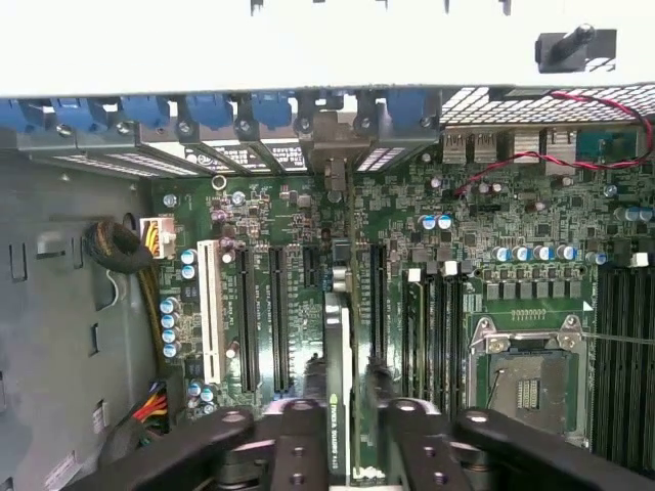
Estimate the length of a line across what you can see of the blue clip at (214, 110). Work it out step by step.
True size ~ 1.3 cm
Edges: (189, 112), (231, 110)
Apparent size = sqrt((231 - 189)**2 + (112 - 110)**2) = 42 px
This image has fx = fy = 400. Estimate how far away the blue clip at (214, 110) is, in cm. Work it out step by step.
Depth = focal length * true size / apparent size = 400 * 1.3 / 42 = 12.4 cm
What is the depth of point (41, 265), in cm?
15.7
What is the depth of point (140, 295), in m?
0.239
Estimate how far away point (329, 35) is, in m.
0.093
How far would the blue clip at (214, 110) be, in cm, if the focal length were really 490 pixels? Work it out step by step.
Depth = focal length * true size / apparent size = 490 * 1.3 / 42 = 15.2 cm
